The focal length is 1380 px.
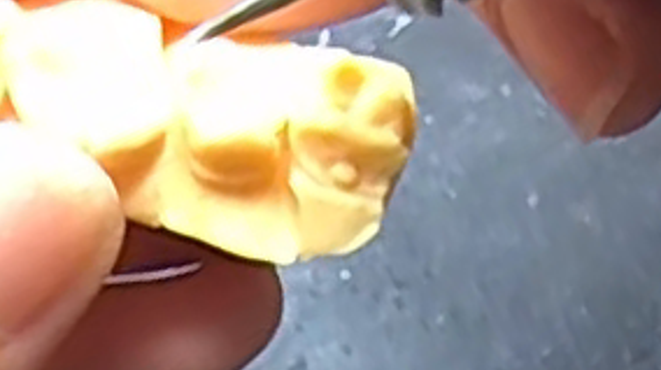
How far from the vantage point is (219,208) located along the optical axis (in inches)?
4.17

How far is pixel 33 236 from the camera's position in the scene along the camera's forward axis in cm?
9.8

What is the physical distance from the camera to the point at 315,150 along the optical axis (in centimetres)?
10.2

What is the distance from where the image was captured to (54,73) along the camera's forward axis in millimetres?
99

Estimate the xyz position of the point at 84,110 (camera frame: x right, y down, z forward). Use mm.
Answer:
(-18, -5, 100)

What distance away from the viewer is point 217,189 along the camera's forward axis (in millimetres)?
106

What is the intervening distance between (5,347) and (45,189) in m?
0.013

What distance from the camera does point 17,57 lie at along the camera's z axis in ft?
0.325

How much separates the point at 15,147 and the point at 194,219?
1.5cm

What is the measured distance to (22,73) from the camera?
0.099 m

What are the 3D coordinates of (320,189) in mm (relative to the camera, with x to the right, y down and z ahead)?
(-1, 0, 102)

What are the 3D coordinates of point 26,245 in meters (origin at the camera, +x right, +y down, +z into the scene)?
(-0.021, 0.004, 0.099)

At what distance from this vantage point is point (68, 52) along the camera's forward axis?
100 millimetres

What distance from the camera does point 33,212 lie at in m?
0.097
